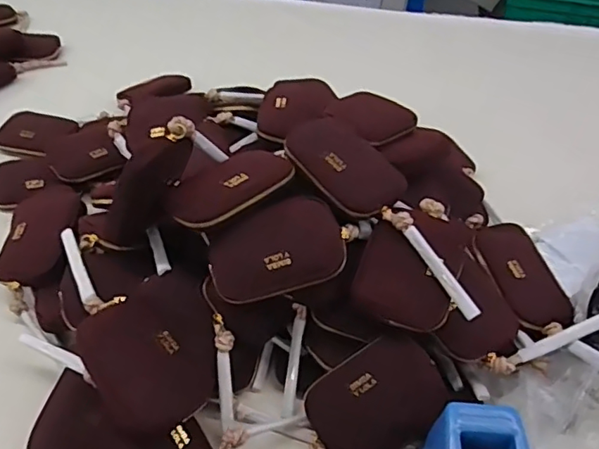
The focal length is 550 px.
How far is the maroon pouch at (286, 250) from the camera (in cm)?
48.7
